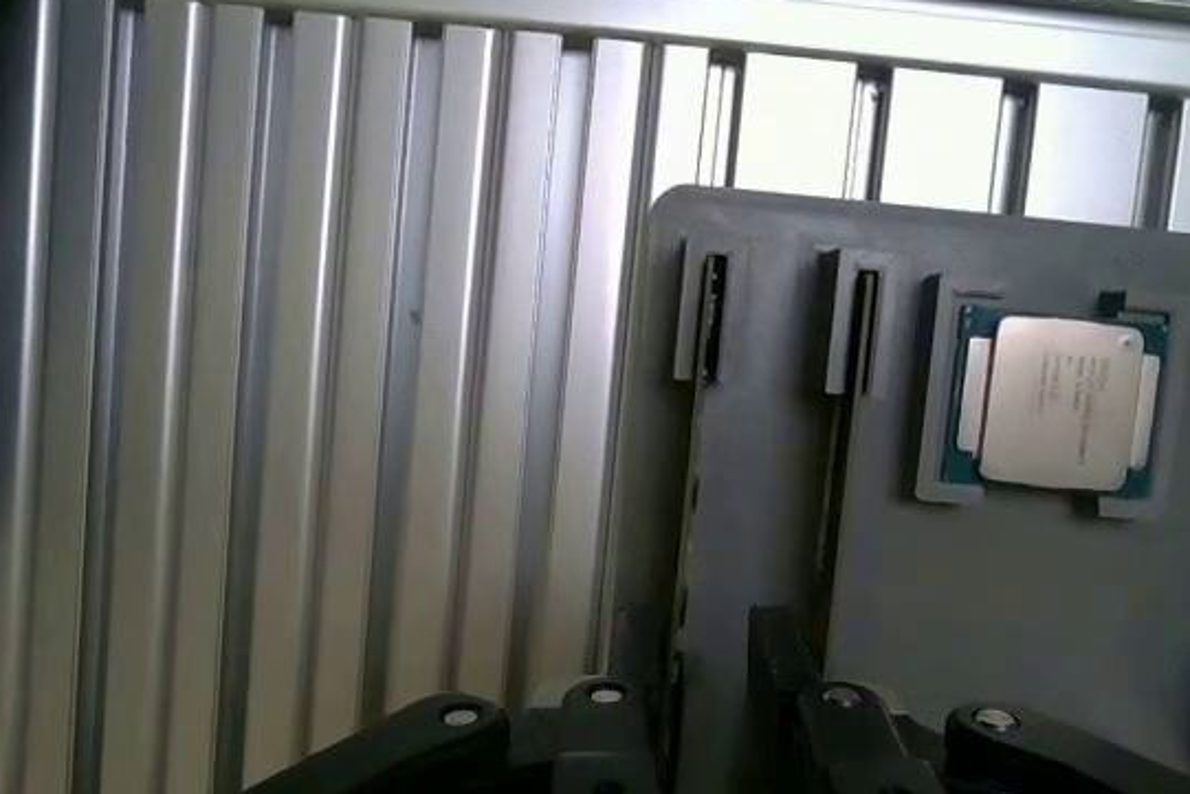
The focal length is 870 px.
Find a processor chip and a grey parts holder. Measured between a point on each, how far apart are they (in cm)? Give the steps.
Processor chip: at (1063, 423), depth ≈ 21.5 cm
Grey parts holder: at (1019, 594), depth ≈ 23.1 cm
Offset across the image ≈ 4.7 cm
Depth offset = 23.1 - 21.5 = 1.6 cm
Distance = √(offset across the image² + depth offset²) = √(4.7² + 1.6²) = 5.0 cm
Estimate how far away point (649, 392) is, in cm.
23.3
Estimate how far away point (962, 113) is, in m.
0.23
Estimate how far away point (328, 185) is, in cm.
23.5
